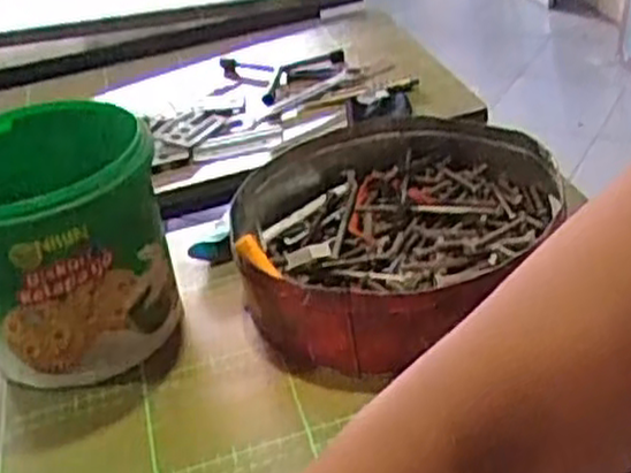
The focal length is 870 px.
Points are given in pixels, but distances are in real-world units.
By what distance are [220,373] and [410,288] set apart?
15.5 centimetres

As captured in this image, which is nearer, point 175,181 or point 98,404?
point 98,404

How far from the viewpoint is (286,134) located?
3.132 feet

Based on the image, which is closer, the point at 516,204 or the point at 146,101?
the point at 516,204

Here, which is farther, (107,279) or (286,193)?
(286,193)

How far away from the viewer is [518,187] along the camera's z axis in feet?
2.414

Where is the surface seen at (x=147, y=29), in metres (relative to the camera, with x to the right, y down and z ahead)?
(-0.222, -0.276, 1.176)

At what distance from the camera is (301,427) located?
1.930 ft

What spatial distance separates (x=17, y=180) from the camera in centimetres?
72.7

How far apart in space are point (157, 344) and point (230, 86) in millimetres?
507

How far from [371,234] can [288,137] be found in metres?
0.279

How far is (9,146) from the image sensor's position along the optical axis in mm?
691

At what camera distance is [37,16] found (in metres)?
1.580

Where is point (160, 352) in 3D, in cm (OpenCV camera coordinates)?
(-11.6, 8.8, 66.8)

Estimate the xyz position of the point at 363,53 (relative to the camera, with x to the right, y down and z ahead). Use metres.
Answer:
(0.060, -0.231, 1.092)

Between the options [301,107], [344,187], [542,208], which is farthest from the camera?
[301,107]

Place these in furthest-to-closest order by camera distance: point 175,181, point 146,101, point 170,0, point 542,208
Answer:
1. point 170,0
2. point 146,101
3. point 175,181
4. point 542,208

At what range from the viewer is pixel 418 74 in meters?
1.002

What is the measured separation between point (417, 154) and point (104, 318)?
313mm

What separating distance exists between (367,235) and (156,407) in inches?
8.45

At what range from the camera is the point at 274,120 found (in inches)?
38.40

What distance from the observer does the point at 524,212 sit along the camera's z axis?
0.707 metres

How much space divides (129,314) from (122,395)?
0.191ft
